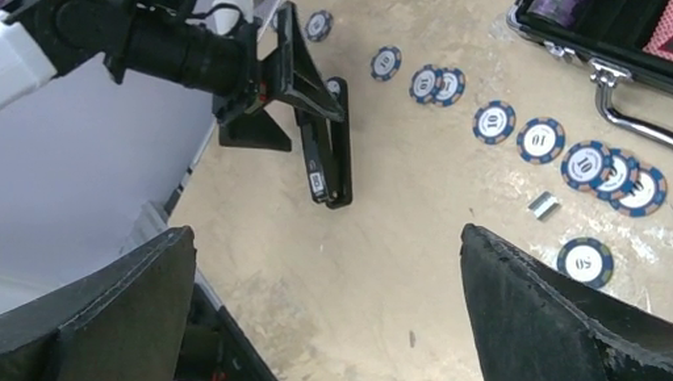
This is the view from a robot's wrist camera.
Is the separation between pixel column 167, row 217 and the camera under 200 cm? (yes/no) Yes
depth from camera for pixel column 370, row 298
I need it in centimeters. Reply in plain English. The camera is separated from pixel column 370, row 298 by 55.5 cm.
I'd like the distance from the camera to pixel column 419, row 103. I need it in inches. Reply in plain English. The camera sees pixel column 419, row 103 at a depth of 22.3 in.
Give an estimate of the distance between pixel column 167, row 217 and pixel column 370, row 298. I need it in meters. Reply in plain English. Going straight from pixel column 167, row 217 to pixel column 370, row 298 covers 0.419 m.
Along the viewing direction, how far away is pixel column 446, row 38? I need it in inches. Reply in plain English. The depth of pixel column 446, row 38 is 22.1 in.
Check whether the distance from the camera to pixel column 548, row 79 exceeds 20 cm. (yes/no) Yes
